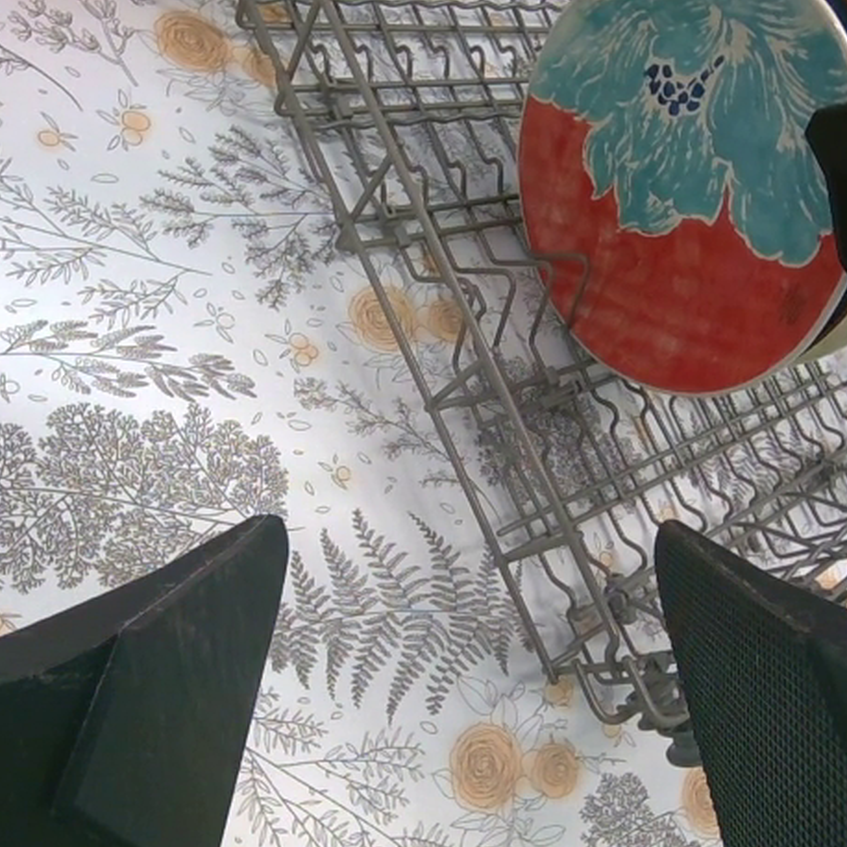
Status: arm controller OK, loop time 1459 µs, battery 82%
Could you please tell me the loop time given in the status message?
1459 µs
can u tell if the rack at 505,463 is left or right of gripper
right
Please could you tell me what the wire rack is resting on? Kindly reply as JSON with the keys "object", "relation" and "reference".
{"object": "wire rack", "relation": "on", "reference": "white surface with a plant and flower print"}
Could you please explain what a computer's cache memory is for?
Cache memory keeps frequently used data close to the processor so it can be reached more quickly.
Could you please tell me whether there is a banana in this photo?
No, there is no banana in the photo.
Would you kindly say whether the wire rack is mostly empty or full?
The wire rack is mostly empty.
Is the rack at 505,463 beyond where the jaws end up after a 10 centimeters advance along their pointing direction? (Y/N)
Y
